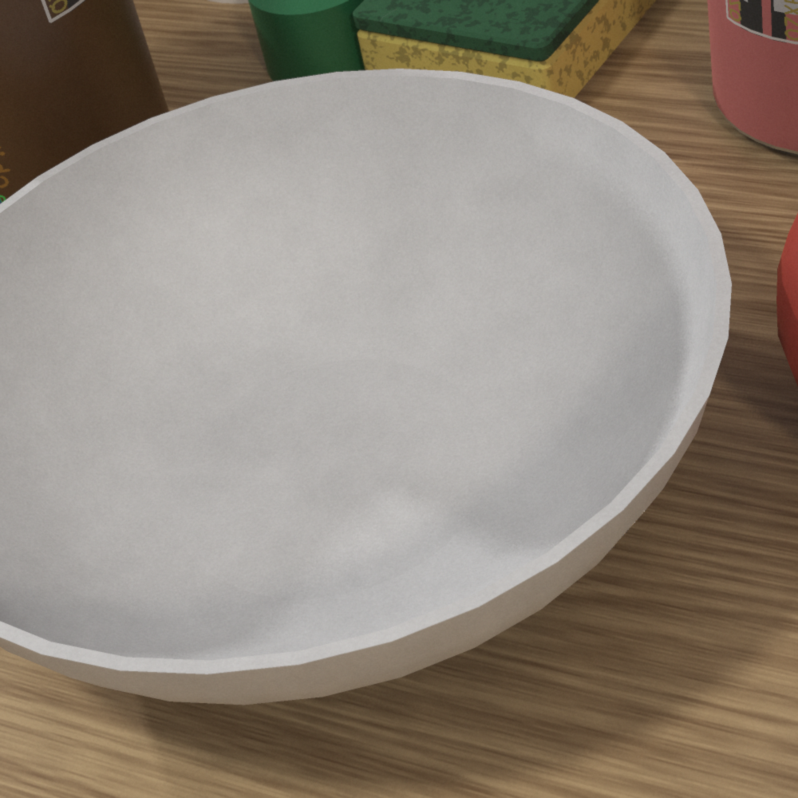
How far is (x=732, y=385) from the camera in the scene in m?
0.40

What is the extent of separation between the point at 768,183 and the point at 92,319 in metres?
0.18

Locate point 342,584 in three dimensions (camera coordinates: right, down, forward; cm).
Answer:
(-1.2, 4.1, 36.9)

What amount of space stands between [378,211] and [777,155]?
112 millimetres

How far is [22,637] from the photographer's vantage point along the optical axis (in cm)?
30.9

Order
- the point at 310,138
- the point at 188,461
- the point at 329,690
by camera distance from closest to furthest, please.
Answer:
the point at 329,690, the point at 188,461, the point at 310,138

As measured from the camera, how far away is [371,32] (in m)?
0.50

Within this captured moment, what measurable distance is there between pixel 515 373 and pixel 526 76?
11.2cm

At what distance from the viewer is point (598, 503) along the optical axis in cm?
35.4

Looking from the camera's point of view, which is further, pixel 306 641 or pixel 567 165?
pixel 567 165

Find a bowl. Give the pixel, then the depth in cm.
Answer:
[338,378], 41.8 cm

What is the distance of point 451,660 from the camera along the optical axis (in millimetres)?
353

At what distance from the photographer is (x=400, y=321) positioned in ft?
1.40

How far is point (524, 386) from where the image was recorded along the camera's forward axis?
401mm

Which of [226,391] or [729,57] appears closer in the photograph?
[226,391]

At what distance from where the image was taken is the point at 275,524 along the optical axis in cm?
38.5

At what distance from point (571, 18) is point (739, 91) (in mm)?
55

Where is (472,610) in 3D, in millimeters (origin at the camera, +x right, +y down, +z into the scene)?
(13, 37, 295)
